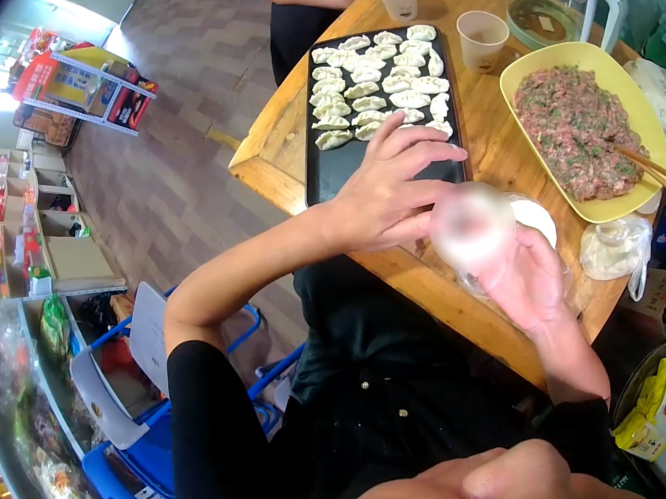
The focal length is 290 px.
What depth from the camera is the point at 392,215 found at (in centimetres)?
24.2

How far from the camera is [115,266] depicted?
161.0 centimetres

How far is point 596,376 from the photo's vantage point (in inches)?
8.98

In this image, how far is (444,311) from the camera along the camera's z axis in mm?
369

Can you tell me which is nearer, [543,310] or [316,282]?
[543,310]

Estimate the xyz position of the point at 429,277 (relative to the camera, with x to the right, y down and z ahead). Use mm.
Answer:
(130, 38, 377)

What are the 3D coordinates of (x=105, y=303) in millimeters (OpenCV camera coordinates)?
(-1416, 295, 1355)

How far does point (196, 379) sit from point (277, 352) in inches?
39.42

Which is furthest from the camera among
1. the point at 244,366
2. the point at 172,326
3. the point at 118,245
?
the point at 118,245

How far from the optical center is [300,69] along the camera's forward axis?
1.482 feet

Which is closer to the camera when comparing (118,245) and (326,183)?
(326,183)

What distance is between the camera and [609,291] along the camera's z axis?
10.88 inches

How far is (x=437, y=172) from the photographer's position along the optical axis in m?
0.363

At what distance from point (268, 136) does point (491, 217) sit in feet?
1.256

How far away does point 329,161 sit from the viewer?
1.399 feet

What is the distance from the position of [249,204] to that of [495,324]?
1.097 metres

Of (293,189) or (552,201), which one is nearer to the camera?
(552,201)

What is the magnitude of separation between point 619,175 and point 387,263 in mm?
343

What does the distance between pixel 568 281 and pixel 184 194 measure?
1.615m

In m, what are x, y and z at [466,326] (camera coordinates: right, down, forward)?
(0.181, 0.105, 0.359)

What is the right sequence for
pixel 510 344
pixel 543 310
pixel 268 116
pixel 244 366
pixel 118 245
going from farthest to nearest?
pixel 118 245 > pixel 244 366 > pixel 268 116 > pixel 510 344 > pixel 543 310

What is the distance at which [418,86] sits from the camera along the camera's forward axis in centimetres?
36.3

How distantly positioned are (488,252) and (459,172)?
5.60 inches
